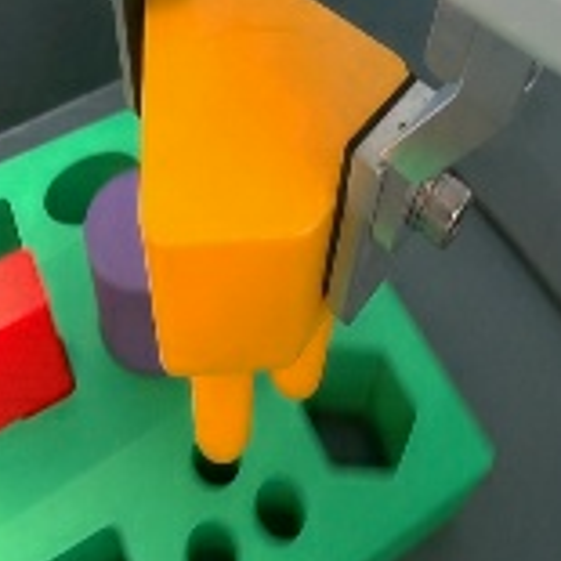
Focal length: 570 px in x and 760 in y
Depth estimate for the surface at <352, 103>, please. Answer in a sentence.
Looking through the camera, the surface at <352, 103> is about 4.9 inches away.
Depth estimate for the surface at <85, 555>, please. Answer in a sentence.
Looking through the camera, the surface at <85, 555> is about 9.0 inches away.
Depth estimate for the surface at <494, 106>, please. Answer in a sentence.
Looking through the camera, the surface at <494, 106> is about 3.9 inches away.
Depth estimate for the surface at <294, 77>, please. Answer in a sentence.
Looking through the camera, the surface at <294, 77> is about 5.0 inches away.
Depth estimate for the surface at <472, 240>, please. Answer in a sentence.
Looking through the camera, the surface at <472, 240> is about 15.1 inches away.
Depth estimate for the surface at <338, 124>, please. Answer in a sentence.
Looking through the camera, the surface at <338, 124> is about 4.8 inches away.
